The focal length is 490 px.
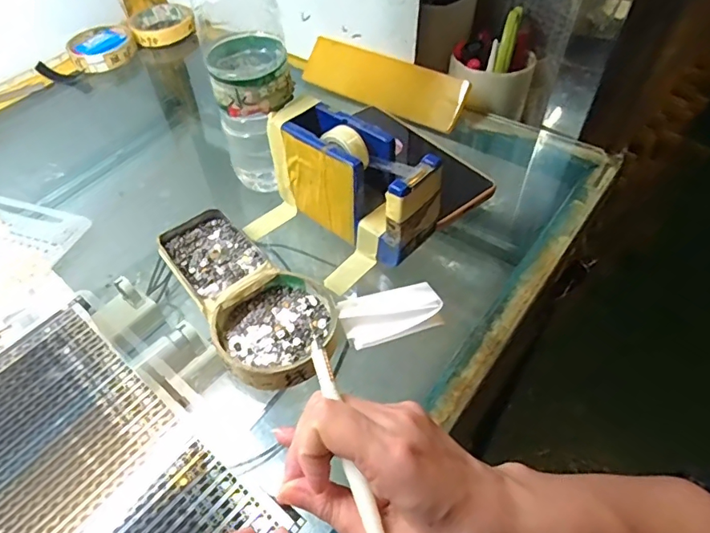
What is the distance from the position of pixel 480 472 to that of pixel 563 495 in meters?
0.046

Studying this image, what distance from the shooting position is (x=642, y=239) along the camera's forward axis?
1318mm

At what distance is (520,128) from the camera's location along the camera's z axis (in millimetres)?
493

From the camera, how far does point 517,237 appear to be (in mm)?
612

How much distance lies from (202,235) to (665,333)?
1398 millimetres

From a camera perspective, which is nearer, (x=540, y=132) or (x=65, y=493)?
(x=65, y=493)

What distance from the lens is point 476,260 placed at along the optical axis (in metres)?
0.608

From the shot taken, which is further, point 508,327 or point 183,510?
point 508,327

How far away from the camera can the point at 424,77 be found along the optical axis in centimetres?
49.2

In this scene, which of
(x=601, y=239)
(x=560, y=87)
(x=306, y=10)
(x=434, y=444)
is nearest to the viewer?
(x=434, y=444)

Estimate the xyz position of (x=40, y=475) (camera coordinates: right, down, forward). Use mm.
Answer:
(-184, 122, 275)

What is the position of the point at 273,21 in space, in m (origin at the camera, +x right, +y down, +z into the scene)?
(-0.098, -0.293, 0.583)

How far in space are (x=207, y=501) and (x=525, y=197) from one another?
44.9cm

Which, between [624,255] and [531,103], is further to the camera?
[624,255]

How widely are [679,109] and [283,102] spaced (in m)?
1.026

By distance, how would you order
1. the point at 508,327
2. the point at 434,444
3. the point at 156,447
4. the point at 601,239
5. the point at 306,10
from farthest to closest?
1. the point at 601,239
2. the point at 306,10
3. the point at 508,327
4. the point at 156,447
5. the point at 434,444

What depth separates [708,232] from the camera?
4.283 ft

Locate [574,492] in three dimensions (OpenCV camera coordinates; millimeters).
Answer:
(113, 117, 265)

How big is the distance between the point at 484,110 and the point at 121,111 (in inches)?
22.04

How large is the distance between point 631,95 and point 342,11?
32.5 cm

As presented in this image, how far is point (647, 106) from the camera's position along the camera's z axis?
580 millimetres

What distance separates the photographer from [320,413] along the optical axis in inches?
9.03

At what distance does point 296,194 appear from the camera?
403 mm
